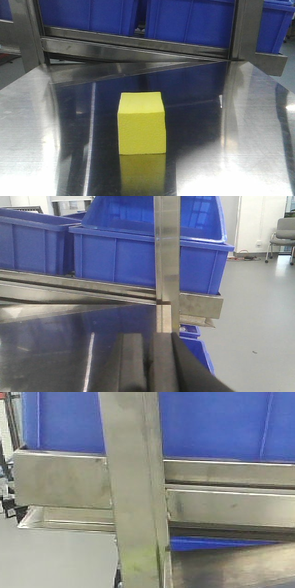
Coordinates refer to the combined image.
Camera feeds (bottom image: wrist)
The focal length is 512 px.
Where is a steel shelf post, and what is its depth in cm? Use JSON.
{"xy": [135, 485], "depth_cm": 59.0}
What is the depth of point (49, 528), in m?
0.68
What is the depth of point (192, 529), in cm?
62.9
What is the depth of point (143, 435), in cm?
57.1
